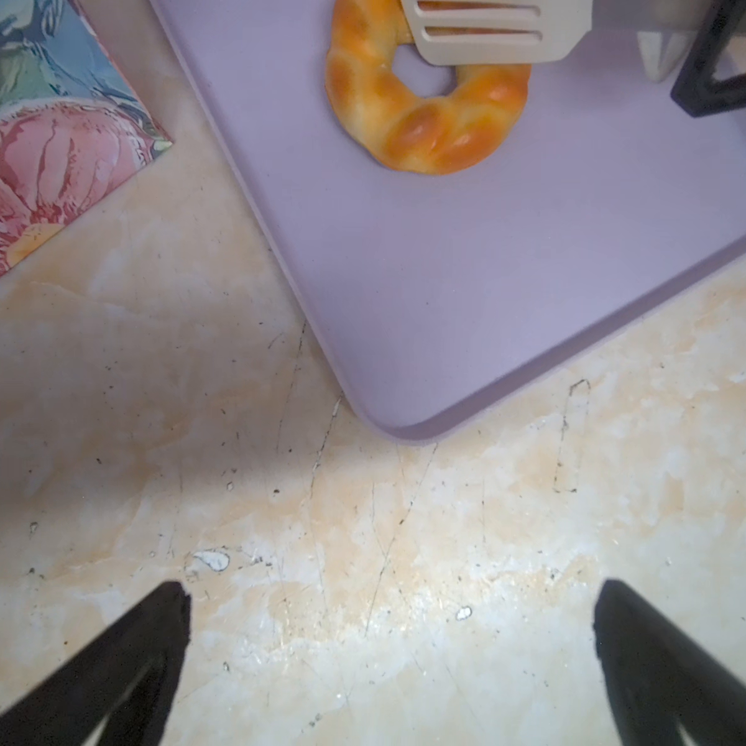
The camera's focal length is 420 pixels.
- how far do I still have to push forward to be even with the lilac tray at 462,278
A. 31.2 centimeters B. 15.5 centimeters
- B.
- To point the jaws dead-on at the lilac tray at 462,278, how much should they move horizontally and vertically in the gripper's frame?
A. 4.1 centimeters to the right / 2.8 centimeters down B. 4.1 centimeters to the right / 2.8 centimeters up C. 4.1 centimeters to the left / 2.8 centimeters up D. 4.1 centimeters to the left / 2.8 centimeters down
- B.
